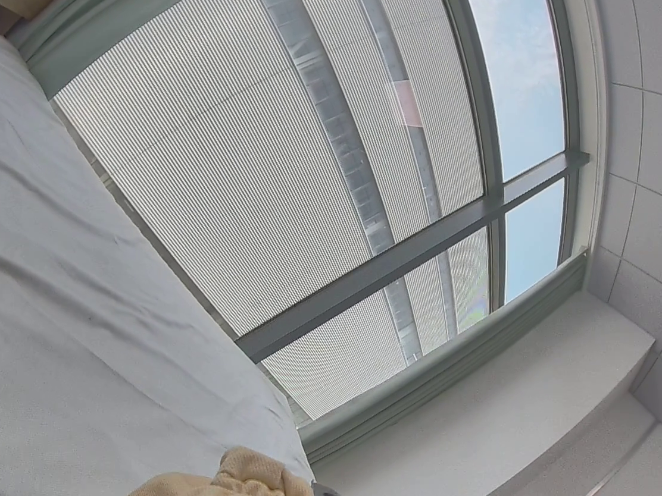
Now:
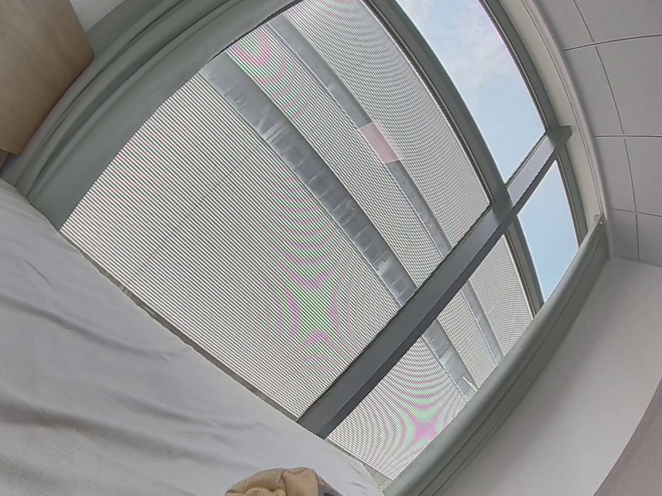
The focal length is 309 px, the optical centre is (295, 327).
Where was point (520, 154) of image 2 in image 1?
[531, 161]
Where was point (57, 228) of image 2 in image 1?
[48, 97]
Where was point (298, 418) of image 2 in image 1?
[237, 338]
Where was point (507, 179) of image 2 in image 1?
[508, 179]
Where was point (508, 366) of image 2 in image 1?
[451, 348]
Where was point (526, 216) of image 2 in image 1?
[513, 218]
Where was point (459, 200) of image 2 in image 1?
[458, 183]
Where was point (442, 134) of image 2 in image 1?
[460, 112]
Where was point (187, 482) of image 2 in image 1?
[100, 348]
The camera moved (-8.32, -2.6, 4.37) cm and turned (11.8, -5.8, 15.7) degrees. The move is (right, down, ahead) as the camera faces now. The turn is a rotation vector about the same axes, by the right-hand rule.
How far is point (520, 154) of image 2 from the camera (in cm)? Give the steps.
In image 1: (531, 161)
Lens distortion: too large to triangulate
Estimated depth ≈ 152.4 cm
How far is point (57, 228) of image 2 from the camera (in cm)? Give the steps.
In image 1: (48, 97)
Lens distortion: too large to triangulate
Estimated depth ≈ 80.5 cm
